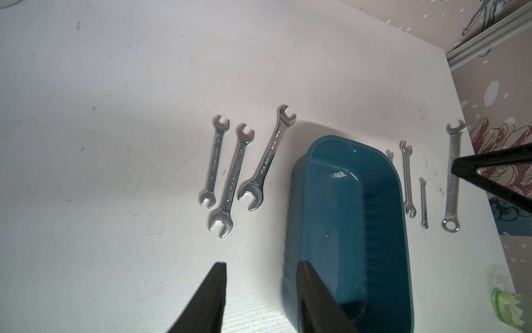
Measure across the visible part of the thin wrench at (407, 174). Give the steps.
Real span ≈ 15.5 cm
Endpoints: (405, 141), (411, 218)
Span in pixels = √((411 - 405)² + (218 - 141)²) = 77 px
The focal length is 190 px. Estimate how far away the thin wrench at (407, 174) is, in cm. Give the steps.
Depth = focal length × real span / span in pixels = 190 × 15.5 / 77 = 38.2 cm
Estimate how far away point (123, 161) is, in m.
0.220
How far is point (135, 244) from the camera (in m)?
0.206
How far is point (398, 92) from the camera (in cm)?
45.0
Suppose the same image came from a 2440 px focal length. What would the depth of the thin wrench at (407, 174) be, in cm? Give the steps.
Depth = focal length × real span / span in pixels = 2440 × 15.5 / 77 = 491.2 cm
